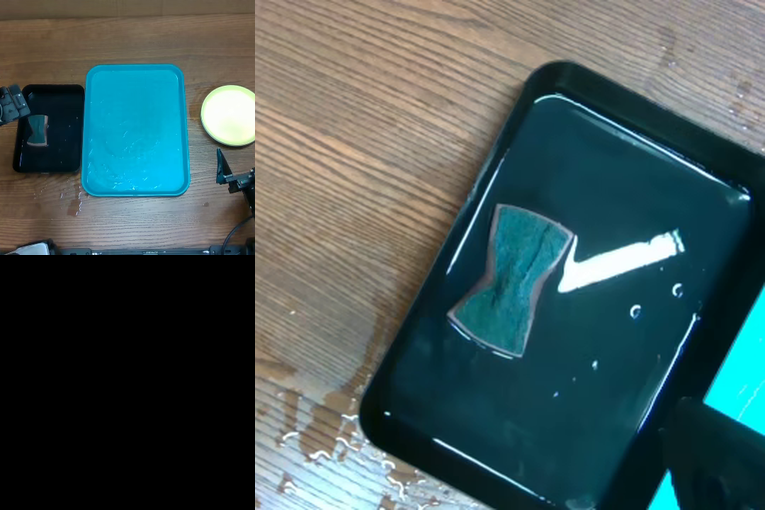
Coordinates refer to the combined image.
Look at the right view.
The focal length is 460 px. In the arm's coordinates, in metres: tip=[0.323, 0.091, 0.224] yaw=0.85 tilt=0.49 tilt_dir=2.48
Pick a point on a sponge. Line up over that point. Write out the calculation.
Sponge: pixel (511, 278)
Where the gripper would land: (450, 318)
Offset right in the image ~ 0.039 m
Offset up in the image ~ 0.028 m
Image right, in the arm's axes = (cos(yaw), sin(yaw)) = (cos(0.85), sin(0.85)) = (0.660, 0.751)
Image up, in the arm's axes = (-sin(yaw), cos(yaw)) = (-0.751, 0.660)
Move = offset right * image right + offset up * image up = 0.039 * (0.660, 0.751) + 0.028 * (-0.751, 0.660) = (0.005, 0.048) m
New position = tip + move = (0.323, 0.091) + (0.005, 0.048) = (0.328, 0.139) m
Distance to move = sqrt(0.005**2 + 0.048**2) = 0.048 m
Already lined up (within 0.02 m)? 0.048 >= 0.02, so no
